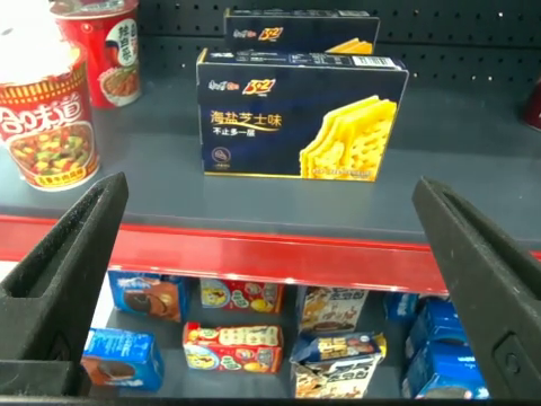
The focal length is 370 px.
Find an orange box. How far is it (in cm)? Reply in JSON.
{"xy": [222, 349], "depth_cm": 57.2}
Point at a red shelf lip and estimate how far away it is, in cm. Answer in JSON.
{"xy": [300, 259], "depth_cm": 29.3}
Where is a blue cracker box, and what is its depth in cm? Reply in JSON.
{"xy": [122, 361], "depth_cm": 53.6}
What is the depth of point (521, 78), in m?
0.494
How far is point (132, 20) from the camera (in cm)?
41.0
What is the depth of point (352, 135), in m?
0.303
